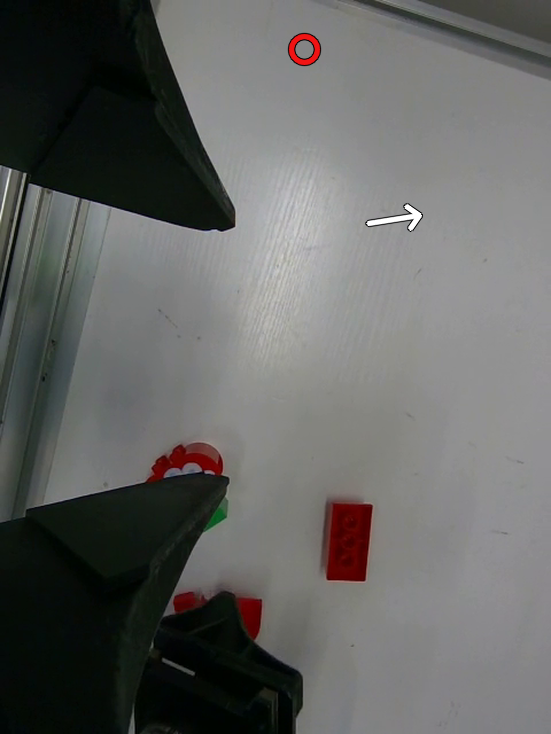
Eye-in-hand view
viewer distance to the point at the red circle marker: 0.340 meters
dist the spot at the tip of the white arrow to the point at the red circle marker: 0.153 meters
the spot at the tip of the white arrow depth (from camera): 0.356 meters
